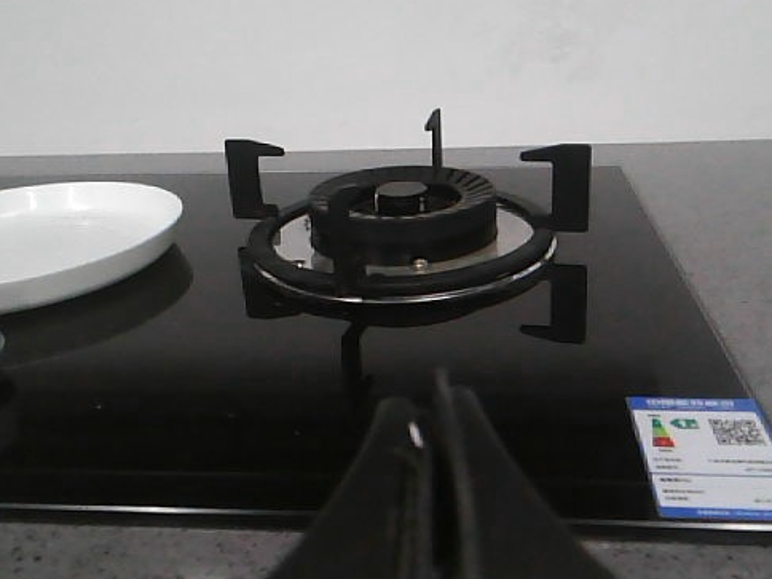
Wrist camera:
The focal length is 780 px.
Q1. Depth of the plate near x=45, y=243 from the viewer?
A1. 0.480 meters

Q2. L/R offset to the plate near x=45, y=243 from the tips?
A2. left 0.230 meters

